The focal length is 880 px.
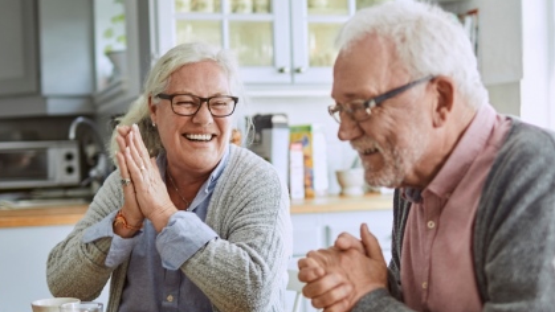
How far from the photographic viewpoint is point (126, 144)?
79.5 inches

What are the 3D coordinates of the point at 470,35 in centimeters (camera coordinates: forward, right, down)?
(399, 87, -54)

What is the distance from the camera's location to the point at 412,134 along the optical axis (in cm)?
137

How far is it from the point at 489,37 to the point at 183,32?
1330 millimetres

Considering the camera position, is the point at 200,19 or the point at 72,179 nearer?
the point at 200,19

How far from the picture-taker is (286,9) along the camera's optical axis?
3917mm

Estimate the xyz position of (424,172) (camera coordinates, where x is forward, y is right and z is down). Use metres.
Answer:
(1.41, 0.23, 0.03)

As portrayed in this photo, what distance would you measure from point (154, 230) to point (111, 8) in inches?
147

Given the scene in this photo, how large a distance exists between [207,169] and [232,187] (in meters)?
0.09

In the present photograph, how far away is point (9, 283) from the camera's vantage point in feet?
11.0

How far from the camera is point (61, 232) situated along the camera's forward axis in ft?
11.2

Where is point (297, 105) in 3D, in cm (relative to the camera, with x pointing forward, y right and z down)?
(417, 9, -24)

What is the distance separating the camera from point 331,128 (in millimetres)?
4240

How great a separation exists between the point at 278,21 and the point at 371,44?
8.45 ft

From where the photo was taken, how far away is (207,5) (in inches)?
152

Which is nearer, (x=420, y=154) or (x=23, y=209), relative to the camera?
(x=420, y=154)

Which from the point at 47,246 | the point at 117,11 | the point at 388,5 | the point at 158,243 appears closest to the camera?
the point at 388,5

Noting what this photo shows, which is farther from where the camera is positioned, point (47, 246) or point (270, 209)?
point (47, 246)

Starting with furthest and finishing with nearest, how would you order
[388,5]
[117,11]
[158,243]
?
[117,11] > [158,243] > [388,5]

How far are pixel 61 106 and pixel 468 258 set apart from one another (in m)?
4.64

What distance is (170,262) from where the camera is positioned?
5.93 ft

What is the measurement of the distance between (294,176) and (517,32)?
3.66 ft

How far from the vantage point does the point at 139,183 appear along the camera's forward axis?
1935mm
